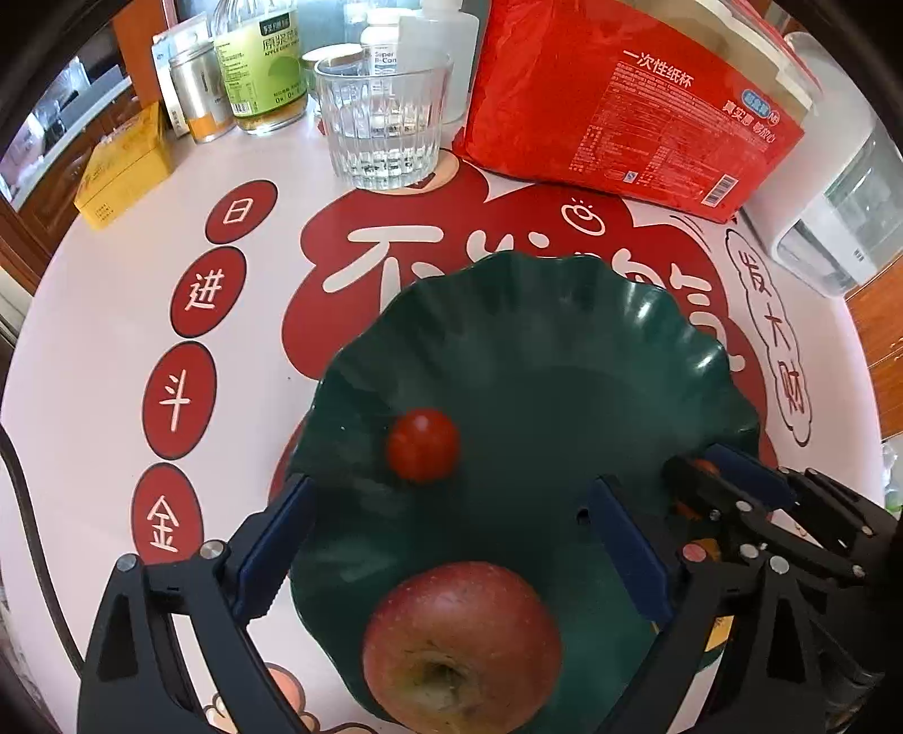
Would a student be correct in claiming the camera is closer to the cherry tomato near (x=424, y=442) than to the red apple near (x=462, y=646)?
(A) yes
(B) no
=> (B)
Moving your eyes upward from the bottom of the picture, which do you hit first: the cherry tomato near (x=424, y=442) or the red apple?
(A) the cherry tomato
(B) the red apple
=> (B)
